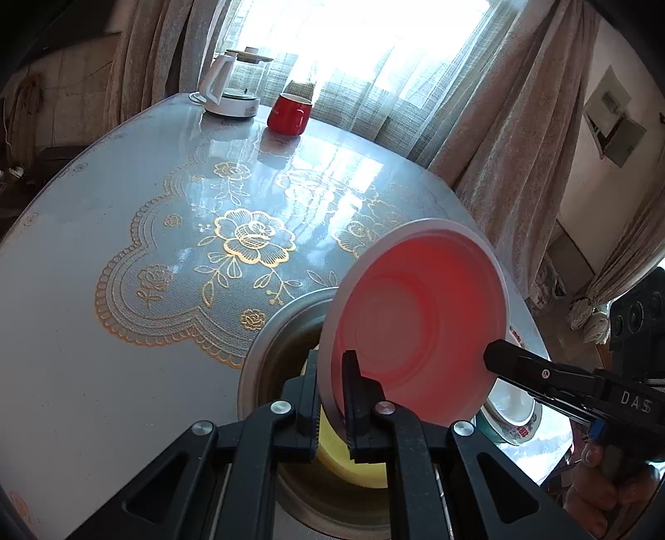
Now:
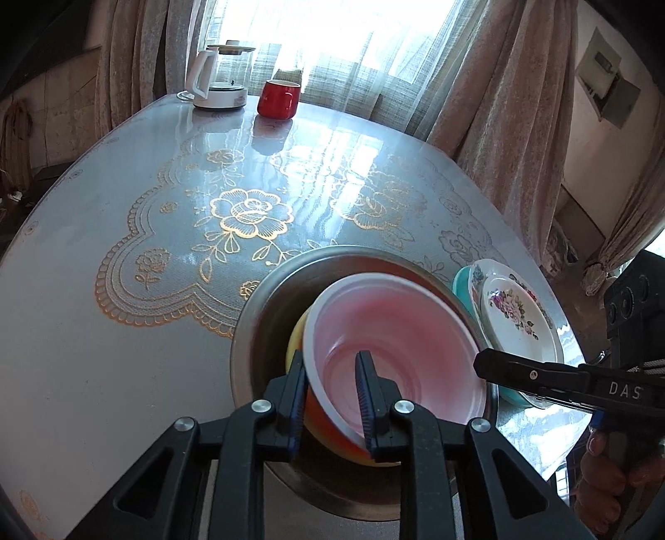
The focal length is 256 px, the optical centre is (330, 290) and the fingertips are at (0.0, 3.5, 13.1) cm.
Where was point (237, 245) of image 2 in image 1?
[240, 270]
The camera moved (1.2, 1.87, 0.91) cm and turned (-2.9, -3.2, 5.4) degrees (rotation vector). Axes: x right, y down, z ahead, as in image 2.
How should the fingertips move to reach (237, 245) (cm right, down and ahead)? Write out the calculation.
Same point in image 1: (240, 270)
Lens distortion: too large to triangulate
Estimated depth ≈ 22.2 cm
Right of the camera ≈ -8.5 cm
Down from the camera ≈ -4.1 cm
Offset = (right, down, depth) − fingertips = (-8.5, -4.1, 22.2) − (0.0, 3.5, 13.1) = (-8.5, -7.6, 9.1) cm
Would closing now pinch that exact spot? no
